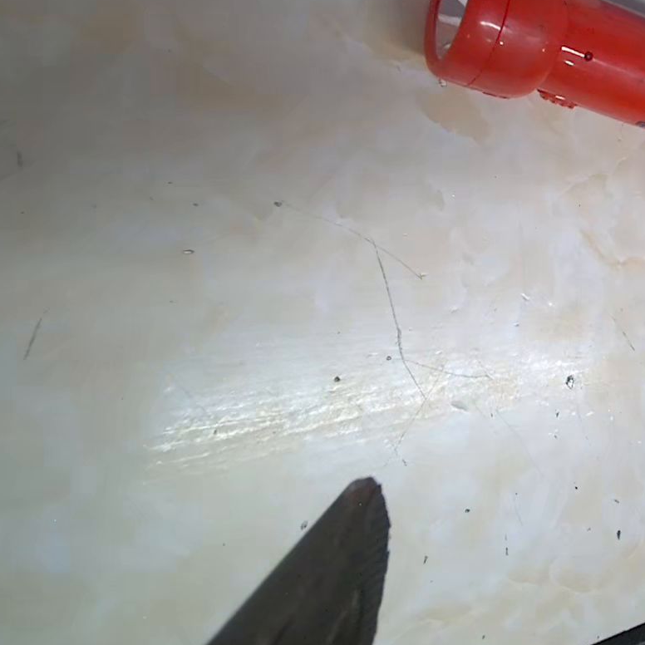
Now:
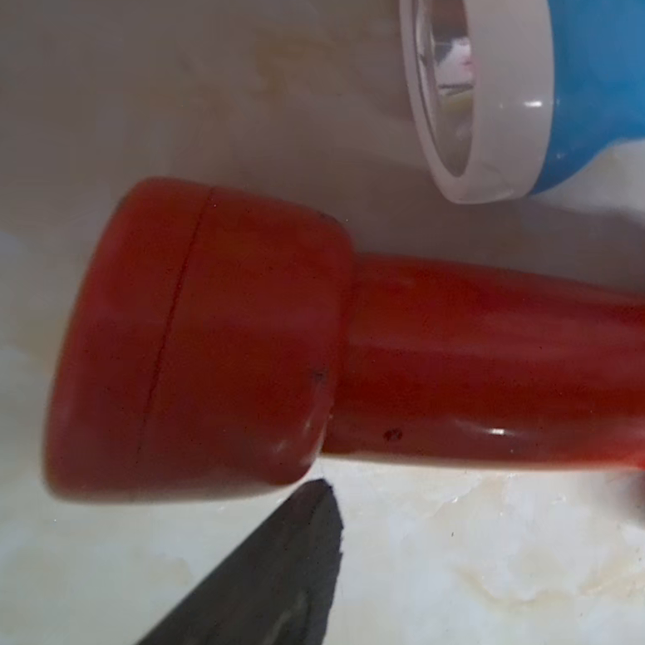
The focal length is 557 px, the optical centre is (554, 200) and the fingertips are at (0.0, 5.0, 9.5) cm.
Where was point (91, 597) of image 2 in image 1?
[397, 203]
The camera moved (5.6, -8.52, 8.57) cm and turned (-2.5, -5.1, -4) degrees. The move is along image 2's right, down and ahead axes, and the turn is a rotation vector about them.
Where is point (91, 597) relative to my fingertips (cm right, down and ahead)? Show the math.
Match in image 1: (397, 203)
Lens distortion: small
Corrected for the turn = (397, 203) rotated by (2.5, 5.1, 4) degrees = (450, 170)
Disparity in y = 170 - 597 = -427 px
Pixels from centre = 170 - 200 = -30 px
Depth = (focal length * move down - pixels from centre * move ahead) / disparity = (557 * (-8.52) - (-30) * 8.57) / (-427) = (-4745.64 - (-257.1)) / (-427) = -4488.54 / (-427) = 10.5 cm
Right of the camera ~ -8.7 cm
Down from the camera ~ 7.0 cm
From the fingertips = (right, down, depth) - fingertips = (-8.7, 7.0, 10.5) - (0.0, 5.0, 9.5) = (-8.7, 2.0, 1.0) cm
Between the fingers? no
